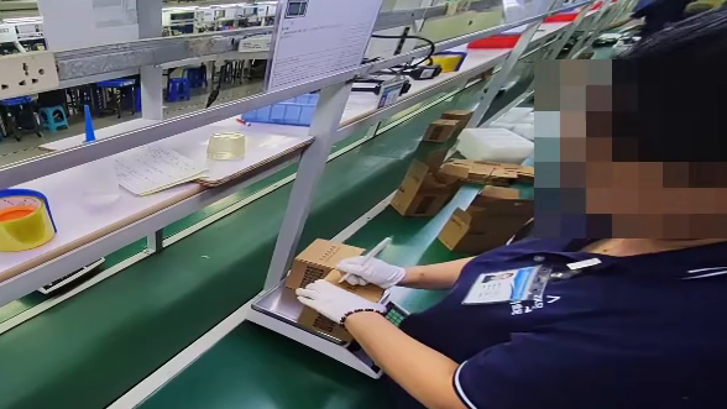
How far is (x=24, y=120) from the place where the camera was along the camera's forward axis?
14.556ft

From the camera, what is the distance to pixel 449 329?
0.730 meters

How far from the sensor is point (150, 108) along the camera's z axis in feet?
3.196

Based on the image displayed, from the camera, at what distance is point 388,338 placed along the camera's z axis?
0.723m

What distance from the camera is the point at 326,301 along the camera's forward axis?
85.5 centimetres

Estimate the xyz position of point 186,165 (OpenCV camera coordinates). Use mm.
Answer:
(-255, -104, 660)

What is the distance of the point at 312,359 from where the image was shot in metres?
0.966

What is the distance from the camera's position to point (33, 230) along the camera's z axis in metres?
0.365

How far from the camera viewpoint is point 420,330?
2.600 ft

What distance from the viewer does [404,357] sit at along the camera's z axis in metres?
0.688
